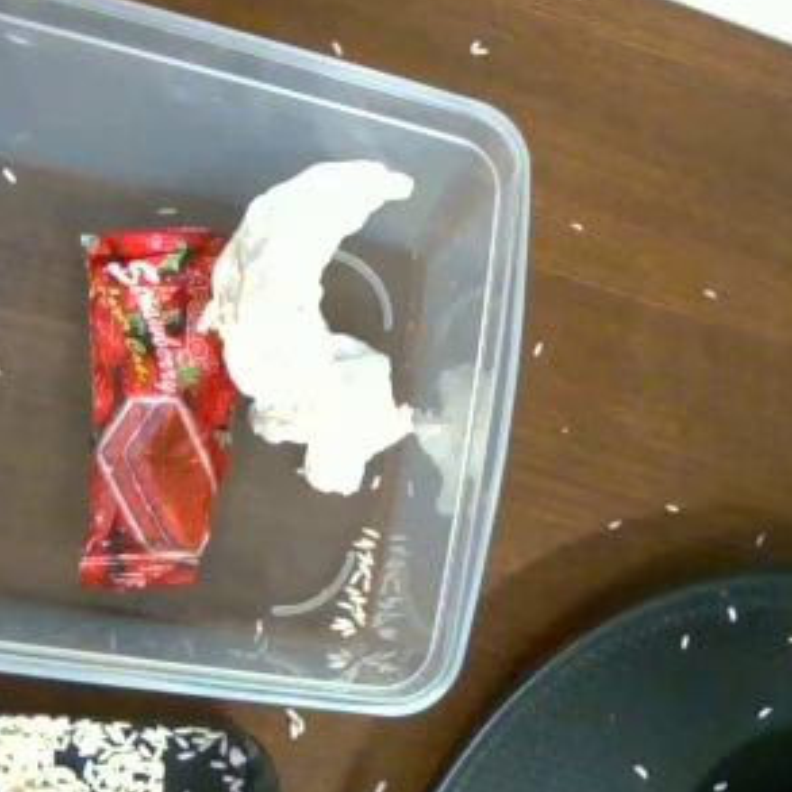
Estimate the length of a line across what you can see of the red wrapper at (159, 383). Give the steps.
Physical size ≈ 13.2 cm
Opposite edges: (156, 586), (162, 232)
Size in the image = √((162 − 156)² + (586 − 232)²) = 354 px
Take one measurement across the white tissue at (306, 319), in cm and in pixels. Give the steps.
Physical size ≈ 11.3 cm
Opposite edges: (306, 171), (306, 477)
Size in the image = 477 − 171 = 306 px
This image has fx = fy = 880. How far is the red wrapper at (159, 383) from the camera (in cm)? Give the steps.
Depth = focal length × physical size ÷ size in the image = 880 × 13.2 ÷ 354 = 32.8 cm
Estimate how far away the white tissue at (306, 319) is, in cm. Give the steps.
Depth = focal length × physical size ÷ size in the image = 880 × 11.3 ÷ 306 = 32.5 cm
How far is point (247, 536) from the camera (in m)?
0.335
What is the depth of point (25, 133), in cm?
32.3
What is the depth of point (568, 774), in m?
0.347
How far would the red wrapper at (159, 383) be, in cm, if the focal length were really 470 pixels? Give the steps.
Depth = focal length × physical size ÷ size in the image = 470 × 13.2 ÷ 354 = 17.5 cm
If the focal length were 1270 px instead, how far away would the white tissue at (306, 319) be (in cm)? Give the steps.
Depth = focal length × physical size ÷ size in the image = 1270 × 11.3 ÷ 306 = 46.9 cm
